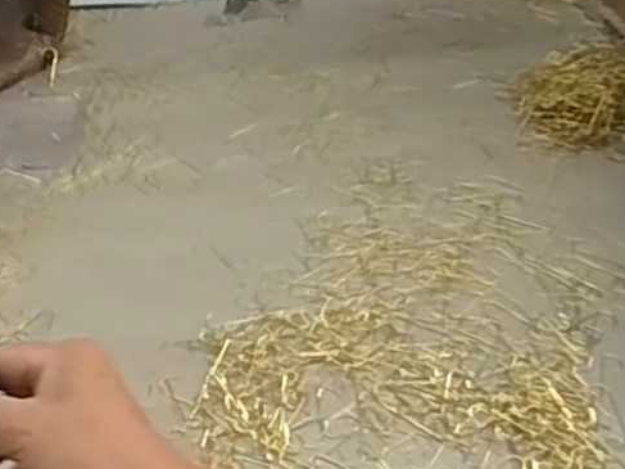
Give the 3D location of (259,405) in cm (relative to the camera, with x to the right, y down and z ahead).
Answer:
(-3.1, 9.9, 48.8)

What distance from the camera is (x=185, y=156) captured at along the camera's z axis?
25.74 inches

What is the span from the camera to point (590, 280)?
585 mm

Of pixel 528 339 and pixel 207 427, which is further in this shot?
pixel 528 339

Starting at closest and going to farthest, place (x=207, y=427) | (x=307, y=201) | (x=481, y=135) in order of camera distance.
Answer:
1. (x=207, y=427)
2. (x=307, y=201)
3. (x=481, y=135)

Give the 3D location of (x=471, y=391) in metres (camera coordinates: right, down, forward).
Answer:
(0.095, 0.093, 0.512)

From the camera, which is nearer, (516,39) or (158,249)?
(158,249)

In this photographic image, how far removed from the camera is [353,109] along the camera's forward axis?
0.710 metres

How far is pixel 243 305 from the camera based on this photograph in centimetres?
54.2

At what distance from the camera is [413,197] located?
635 millimetres

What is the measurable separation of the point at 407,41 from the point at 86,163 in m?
0.336

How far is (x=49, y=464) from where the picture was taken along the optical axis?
0.327 m

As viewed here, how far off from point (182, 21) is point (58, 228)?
0.310m

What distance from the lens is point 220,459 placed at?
46.3cm

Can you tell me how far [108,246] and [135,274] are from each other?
34mm

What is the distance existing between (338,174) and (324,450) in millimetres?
242

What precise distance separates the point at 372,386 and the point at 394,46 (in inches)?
15.38

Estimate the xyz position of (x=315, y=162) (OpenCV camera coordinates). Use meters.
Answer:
(0.002, -0.056, 0.657)

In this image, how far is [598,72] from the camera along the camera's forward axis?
0.699 meters

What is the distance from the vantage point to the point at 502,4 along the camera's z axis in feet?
2.839

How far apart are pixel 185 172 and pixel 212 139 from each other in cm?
4.7

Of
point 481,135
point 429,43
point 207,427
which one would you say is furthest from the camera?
point 429,43

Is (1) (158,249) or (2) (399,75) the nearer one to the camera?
(1) (158,249)
